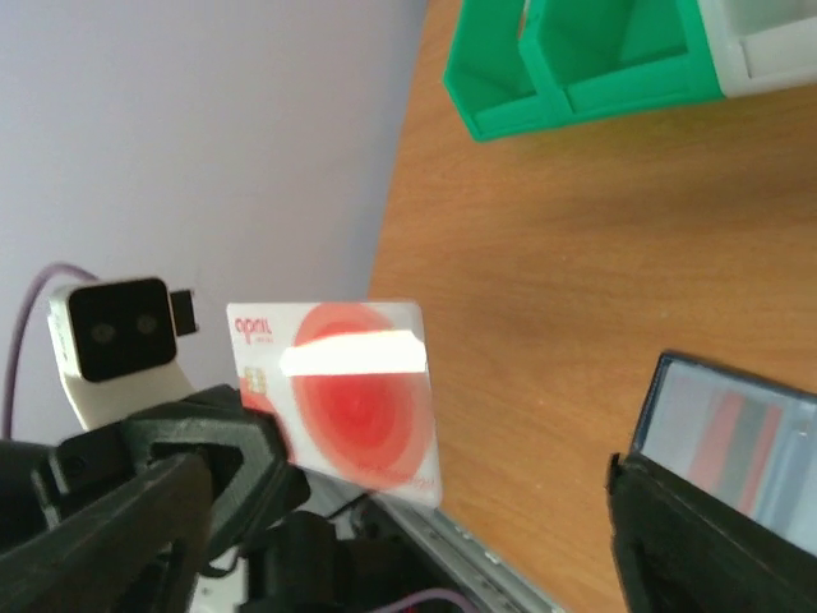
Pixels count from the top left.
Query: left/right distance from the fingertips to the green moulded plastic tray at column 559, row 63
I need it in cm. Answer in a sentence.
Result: Compared with the fingertips, the green moulded plastic tray at column 559, row 63 sits off to the side by 10.5 centimetres to the right.
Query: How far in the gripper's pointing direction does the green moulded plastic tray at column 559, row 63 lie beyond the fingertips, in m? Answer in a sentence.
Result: The gripper's remaining advance to be level with the green moulded plastic tray at column 559, row 63 is 0.316 metres.
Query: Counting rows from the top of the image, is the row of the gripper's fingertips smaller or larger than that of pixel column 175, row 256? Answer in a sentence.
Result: The row number is larger for the gripper's fingertips.
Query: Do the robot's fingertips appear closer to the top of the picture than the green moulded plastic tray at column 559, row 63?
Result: No.
